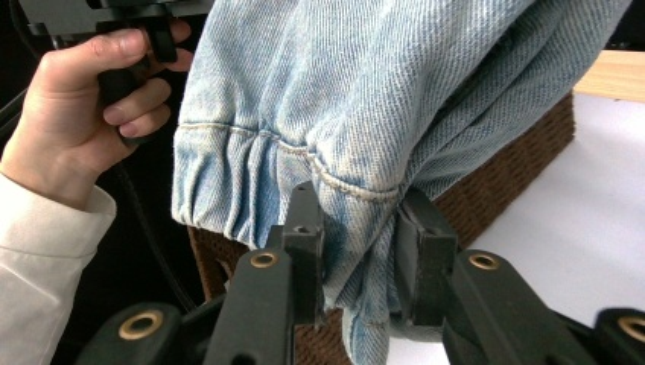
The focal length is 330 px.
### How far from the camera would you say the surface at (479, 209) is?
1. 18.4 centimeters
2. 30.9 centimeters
2

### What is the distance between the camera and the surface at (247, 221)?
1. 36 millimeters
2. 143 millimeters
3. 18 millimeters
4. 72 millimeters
2

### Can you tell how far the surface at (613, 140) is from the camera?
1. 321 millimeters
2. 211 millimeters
1

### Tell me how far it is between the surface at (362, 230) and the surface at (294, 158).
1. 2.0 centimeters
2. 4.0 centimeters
2

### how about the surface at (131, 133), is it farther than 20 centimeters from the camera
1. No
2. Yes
2

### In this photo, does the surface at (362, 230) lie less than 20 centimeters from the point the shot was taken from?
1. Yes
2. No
1

